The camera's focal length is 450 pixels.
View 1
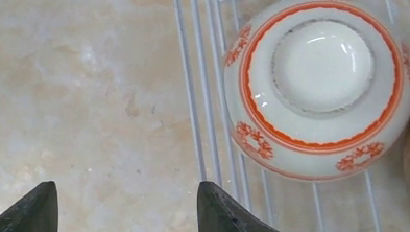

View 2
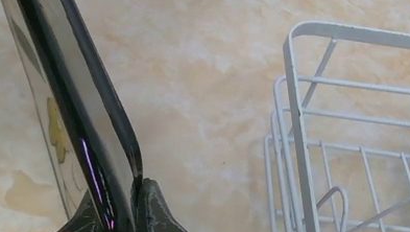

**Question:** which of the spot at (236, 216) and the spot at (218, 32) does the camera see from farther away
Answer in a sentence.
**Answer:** Between the spot at (236, 216) and the spot at (218, 32), the more distant from the lens is the spot at (218, 32).

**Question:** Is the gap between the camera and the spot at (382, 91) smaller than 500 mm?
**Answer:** Yes.

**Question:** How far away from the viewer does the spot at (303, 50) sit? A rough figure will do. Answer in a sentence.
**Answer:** The spot at (303, 50) is at a depth of 440 mm.

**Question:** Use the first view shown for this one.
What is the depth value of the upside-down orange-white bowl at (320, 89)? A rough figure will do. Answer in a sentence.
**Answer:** The camera sees the upside-down orange-white bowl at (320, 89) at a depth of 229 mm.

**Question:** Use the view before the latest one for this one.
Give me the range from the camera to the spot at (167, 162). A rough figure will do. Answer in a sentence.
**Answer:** Relative to the camera, the spot at (167, 162) sits at a depth of 325 mm.

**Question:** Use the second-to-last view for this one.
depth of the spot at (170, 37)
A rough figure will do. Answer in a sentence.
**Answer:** The estimated depth of the spot at (170, 37) from the camera is 337 mm.

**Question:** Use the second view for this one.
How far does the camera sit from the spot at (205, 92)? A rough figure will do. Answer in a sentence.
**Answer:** The camera sees the spot at (205, 92) at a depth of 383 mm.

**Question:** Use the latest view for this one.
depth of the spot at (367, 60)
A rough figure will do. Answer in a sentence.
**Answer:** Relative to the camera, the spot at (367, 60) sits at a depth of 449 mm.

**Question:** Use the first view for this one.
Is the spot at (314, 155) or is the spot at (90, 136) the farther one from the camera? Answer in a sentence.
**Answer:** Between the spot at (314, 155) and the spot at (90, 136), the one lying at greater depth is the spot at (90, 136).

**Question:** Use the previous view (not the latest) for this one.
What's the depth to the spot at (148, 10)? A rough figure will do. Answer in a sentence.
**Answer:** Looking through the camera, the spot at (148, 10) is about 342 mm away.

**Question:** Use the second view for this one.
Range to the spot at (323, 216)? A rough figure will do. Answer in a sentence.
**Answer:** Seen from the camera, the spot at (323, 216) lies at a depth of 329 mm.

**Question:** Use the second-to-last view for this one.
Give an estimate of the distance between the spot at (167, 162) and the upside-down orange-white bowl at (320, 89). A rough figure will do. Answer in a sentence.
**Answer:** The distance from the spot at (167, 162) to the upside-down orange-white bowl at (320, 89) is 135 mm.

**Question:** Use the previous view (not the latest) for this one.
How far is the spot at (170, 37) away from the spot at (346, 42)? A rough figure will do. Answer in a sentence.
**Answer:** Taking depth into account, the spot at (170, 37) and the spot at (346, 42) are 145 mm apart.

